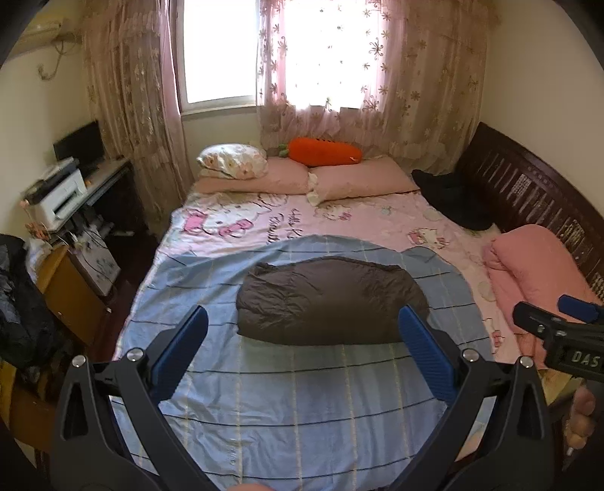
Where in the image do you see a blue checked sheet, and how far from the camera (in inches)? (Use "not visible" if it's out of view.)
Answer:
(302,397), 21 in
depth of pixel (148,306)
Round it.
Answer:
27 in
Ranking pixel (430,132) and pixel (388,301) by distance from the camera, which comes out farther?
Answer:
pixel (430,132)
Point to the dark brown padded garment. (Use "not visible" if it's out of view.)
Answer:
(328,302)
